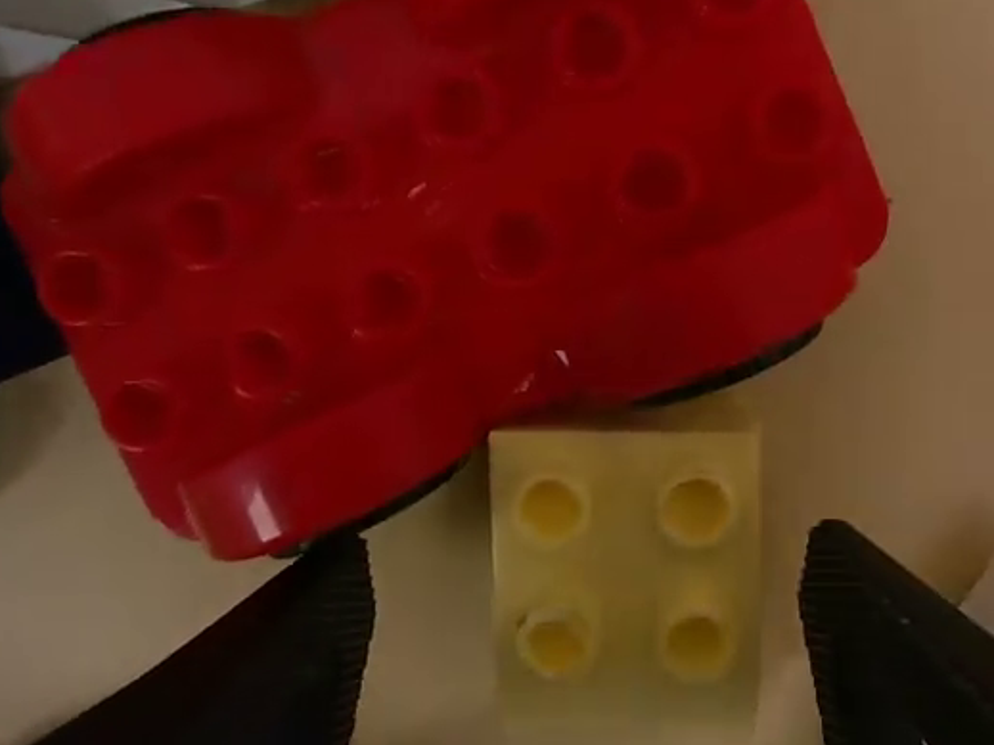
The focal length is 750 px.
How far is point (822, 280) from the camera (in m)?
0.079
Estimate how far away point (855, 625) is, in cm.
7.8
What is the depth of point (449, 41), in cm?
8.3
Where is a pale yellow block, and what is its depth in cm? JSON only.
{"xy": [627, 519], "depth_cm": 8.7}
